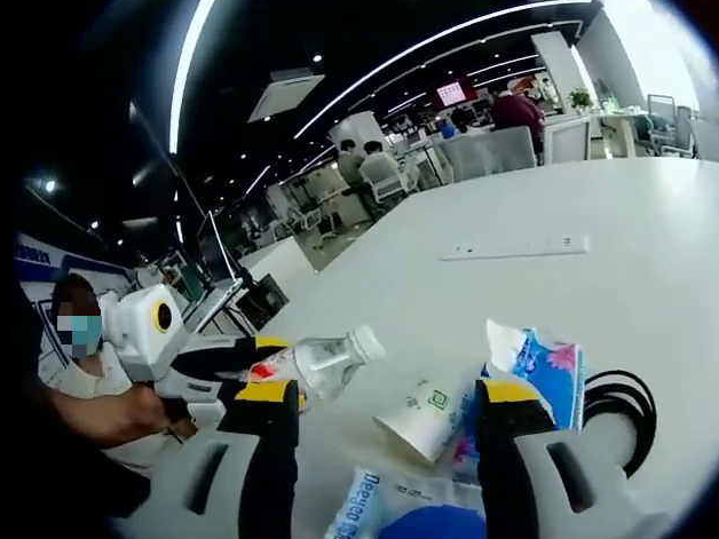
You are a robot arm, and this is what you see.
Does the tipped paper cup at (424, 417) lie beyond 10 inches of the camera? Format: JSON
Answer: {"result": false}
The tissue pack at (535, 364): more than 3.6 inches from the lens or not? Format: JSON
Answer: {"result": true}
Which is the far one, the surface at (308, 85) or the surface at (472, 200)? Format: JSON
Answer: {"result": "surface at (308, 85)"}
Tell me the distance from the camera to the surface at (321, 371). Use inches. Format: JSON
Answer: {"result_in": 7.2}
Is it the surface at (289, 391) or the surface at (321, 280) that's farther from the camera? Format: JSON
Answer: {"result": "surface at (321, 280)"}
